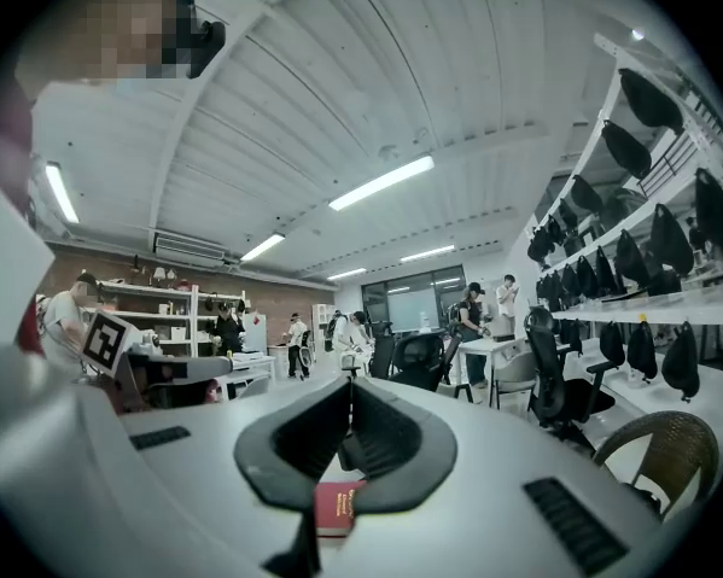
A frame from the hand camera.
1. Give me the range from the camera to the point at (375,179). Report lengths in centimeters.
162cm or so.
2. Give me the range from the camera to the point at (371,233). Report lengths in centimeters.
349cm or so.
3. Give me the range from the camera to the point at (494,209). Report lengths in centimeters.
278cm or so.
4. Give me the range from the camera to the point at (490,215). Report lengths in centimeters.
295cm or so.
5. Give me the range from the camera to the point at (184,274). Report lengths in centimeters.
284cm or so.
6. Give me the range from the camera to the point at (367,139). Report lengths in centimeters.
150cm or so.
